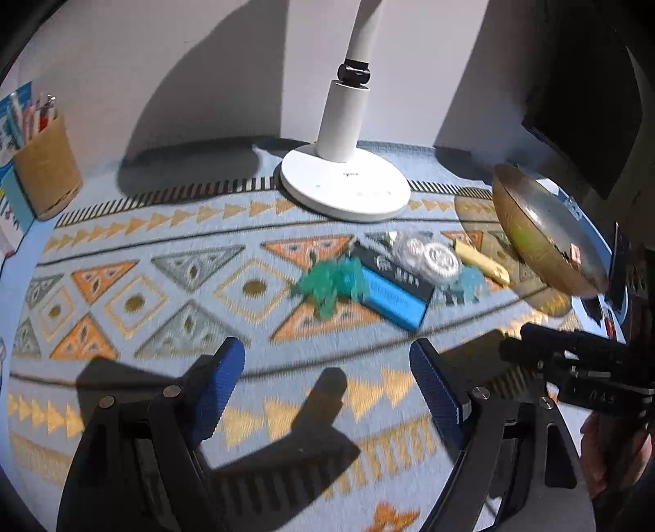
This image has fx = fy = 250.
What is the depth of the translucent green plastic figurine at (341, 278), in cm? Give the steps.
Physical size ≈ 4.1 cm
Edges: (312, 296), (361, 267)
Size in the image = √((361 − 312)² + (296 − 267)²) = 57 px
Depth = focal length × physical size ÷ size in the image = 250 × 4.1 ÷ 57 = 18.0 cm
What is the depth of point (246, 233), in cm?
21.7
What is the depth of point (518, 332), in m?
0.200
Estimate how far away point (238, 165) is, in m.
0.283
